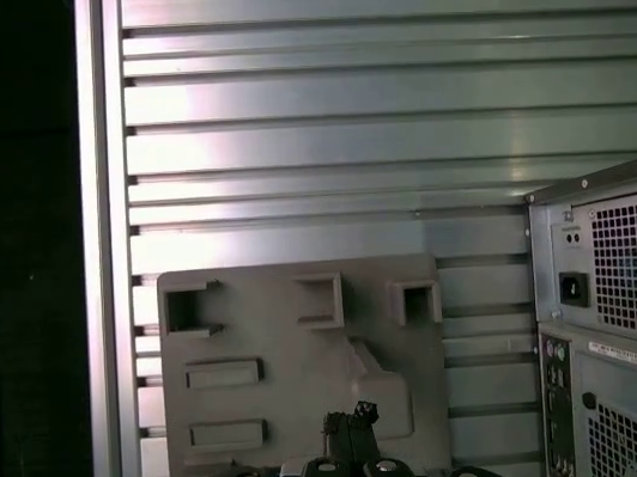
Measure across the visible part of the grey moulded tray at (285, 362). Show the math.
Real size ≈ 21.7 cm
Opposite edges: (163, 383), (443, 364)
Size in pixels = √((443 − 163)² + (383 − 364)²) = 281 px
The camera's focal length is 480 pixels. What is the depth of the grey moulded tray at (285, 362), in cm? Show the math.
Distance from the camera = focal length × real size / size in pixels = 480 × 21.7 / 281 = 37.1 cm
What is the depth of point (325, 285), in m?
0.366
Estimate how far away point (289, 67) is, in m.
0.381
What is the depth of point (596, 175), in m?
0.282
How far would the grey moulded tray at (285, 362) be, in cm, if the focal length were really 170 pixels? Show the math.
Distance from the camera = focal length × real size / size in pixels = 170 × 21.7 / 281 = 13.1 cm
